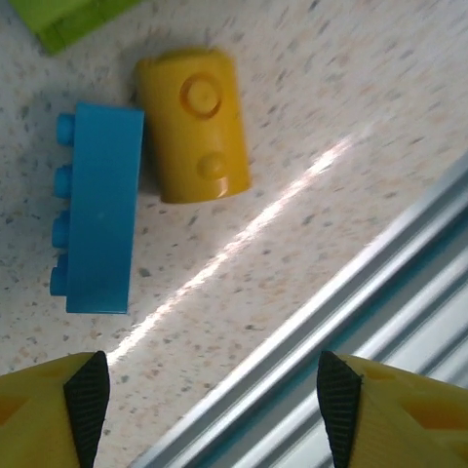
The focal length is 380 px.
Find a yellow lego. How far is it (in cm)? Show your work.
Pixel: (187, 85)
Opposite edges: (149, 131), (241, 118)
Apparent size = sqrt((241 - 149)^2 + (131 - 118)^2) = 93 px
True size: about 3.0 cm
Distance = focal length * true size / apparent size = 380 * 3.0 / 93 = 12.3 cm
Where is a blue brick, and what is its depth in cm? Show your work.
Pixel: (95, 231)
Opposite edges: (84, 312), (101, 106)
Apparent size = sqrt((101 - 84)^2 + (312 - 106)^2) = 207 px
True size: about 6.2 cm
Distance = focal length * true size / apparent size = 380 * 6.2 / 207 = 11.4 cm
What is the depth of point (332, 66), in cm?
15.2
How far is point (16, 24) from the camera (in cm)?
12.4
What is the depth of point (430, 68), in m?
0.16
